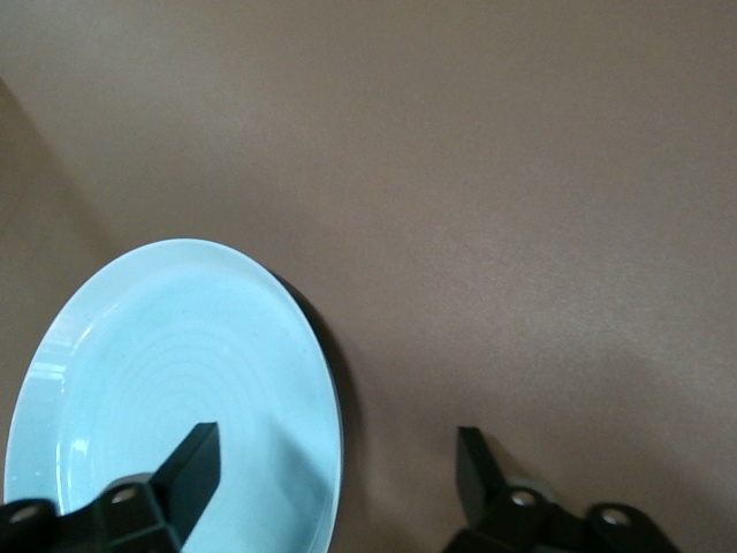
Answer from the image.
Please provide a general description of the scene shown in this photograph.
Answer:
A shiny, pale blue-white plate rests on a plain brownish surface in the lower left of the view. Two black gripper fingers with metallic screws extend in from the bottom edge, one of them overlapping the plate. The rest of the surface is empty apart from soft shadows.
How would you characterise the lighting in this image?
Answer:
Dim and uneven, with soft shadows
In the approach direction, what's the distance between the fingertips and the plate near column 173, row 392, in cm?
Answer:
4.4 centimeters.
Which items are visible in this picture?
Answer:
A plate, two black gripper fingers and a plain brownish surface are visible.
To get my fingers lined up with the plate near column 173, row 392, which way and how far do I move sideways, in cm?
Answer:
Left 8.1 centimeters.
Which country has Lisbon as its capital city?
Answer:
Portugal
